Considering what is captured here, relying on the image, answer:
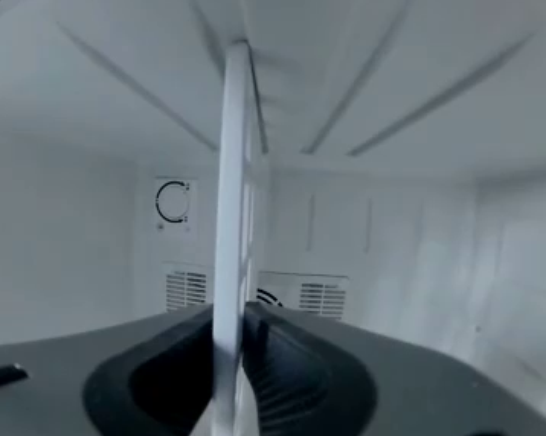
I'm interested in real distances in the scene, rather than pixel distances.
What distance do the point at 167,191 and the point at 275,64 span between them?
19.1cm

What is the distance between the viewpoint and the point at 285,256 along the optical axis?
24.1cm

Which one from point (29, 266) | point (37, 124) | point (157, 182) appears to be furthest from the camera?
point (157, 182)

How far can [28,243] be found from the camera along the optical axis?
123 mm

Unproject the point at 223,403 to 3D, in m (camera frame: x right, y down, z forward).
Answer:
(-0.020, 0.085, 0.090)

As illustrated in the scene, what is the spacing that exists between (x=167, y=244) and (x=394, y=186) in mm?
255

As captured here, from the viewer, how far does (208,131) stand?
0.472 feet

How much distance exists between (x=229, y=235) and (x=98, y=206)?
0.599ft

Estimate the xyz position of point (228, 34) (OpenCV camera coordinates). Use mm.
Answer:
(-15, -69, 70)

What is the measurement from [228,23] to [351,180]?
0.653 feet

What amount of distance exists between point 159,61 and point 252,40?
4.4 centimetres

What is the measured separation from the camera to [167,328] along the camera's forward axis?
0.075 m

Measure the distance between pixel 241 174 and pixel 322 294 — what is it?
0.198 meters

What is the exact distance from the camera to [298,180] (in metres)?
0.235

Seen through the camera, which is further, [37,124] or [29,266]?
[29,266]

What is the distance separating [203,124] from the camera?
13.3 cm

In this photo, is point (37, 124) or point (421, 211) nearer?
point (37, 124)

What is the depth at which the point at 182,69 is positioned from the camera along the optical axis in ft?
0.286

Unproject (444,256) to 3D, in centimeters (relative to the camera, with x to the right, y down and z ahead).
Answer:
(19.7, 4.7, 24.0)

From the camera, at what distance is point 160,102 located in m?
0.108

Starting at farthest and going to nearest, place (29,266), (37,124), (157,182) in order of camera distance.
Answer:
(157,182)
(29,266)
(37,124)

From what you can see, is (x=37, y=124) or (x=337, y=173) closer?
(x=37, y=124)

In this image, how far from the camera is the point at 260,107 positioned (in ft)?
0.390
